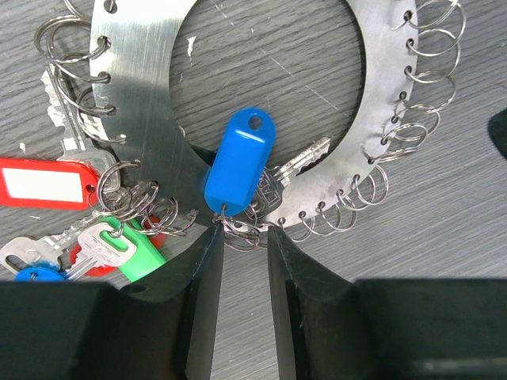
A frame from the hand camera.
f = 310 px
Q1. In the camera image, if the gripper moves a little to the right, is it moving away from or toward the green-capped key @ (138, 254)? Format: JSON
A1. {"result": "away from"}

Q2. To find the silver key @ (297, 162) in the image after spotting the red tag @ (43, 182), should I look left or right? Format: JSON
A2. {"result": "right"}

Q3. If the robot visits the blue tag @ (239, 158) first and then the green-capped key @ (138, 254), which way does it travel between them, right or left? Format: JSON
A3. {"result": "left"}

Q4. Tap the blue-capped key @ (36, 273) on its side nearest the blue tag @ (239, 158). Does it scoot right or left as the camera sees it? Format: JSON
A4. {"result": "left"}

